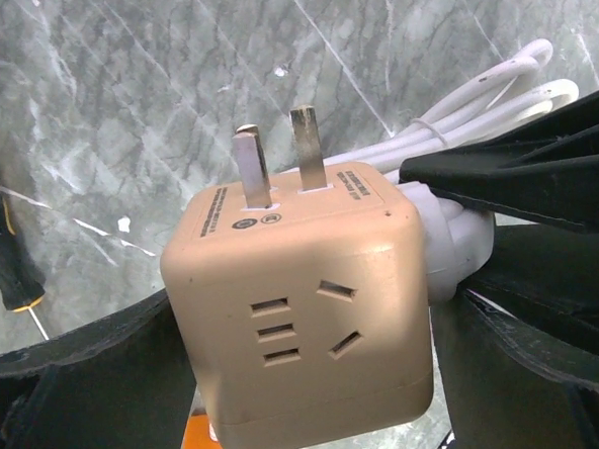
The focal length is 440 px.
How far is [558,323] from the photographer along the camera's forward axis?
0.324 feet

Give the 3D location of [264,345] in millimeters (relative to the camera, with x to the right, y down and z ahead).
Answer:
(-7, 27, 97)

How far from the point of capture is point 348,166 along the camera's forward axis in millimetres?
125

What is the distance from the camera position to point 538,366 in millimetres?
69

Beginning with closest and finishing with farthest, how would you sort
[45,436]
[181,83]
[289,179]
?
[45,436], [289,179], [181,83]

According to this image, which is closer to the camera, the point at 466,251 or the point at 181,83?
the point at 466,251

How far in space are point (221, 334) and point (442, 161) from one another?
7.7 cm

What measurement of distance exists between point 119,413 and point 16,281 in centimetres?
16.0

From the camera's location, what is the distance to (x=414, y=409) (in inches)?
4.13

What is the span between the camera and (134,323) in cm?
10.1

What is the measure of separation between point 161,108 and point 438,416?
0.872ft

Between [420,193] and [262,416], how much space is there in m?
0.067

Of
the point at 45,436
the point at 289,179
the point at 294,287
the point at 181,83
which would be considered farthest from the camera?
the point at 181,83

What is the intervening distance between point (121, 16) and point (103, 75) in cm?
2.8

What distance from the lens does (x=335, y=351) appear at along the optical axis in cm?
10.0

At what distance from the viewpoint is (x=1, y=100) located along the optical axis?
21.1 cm

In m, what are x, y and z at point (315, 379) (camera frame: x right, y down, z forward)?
(0.004, 0.036, 0.101)

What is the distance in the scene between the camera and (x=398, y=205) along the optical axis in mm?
94

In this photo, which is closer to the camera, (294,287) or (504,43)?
(294,287)

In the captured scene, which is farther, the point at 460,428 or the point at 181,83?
the point at 181,83

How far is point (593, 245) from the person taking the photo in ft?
0.380

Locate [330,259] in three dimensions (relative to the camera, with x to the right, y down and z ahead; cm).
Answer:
(0.7, 0.7, 9.1)

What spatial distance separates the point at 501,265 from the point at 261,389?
0.236ft
